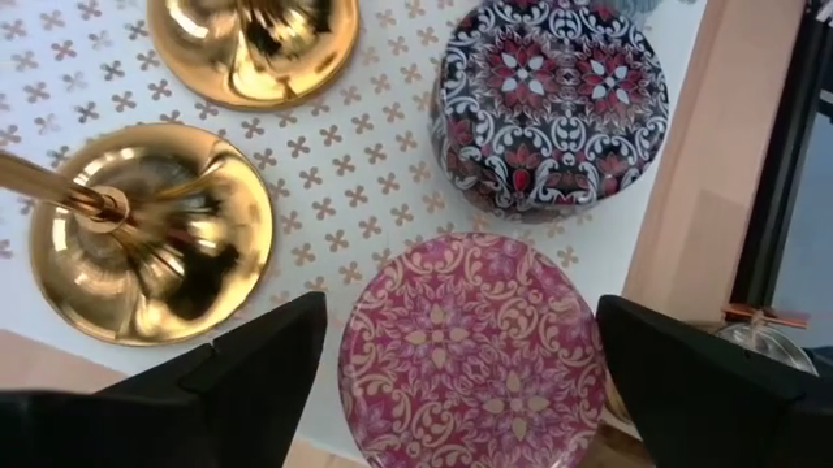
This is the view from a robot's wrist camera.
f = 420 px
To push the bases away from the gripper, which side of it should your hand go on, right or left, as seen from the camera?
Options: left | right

right

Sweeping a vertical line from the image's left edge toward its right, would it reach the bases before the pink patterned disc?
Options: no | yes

yes

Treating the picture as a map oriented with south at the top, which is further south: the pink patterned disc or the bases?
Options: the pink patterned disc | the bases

the bases

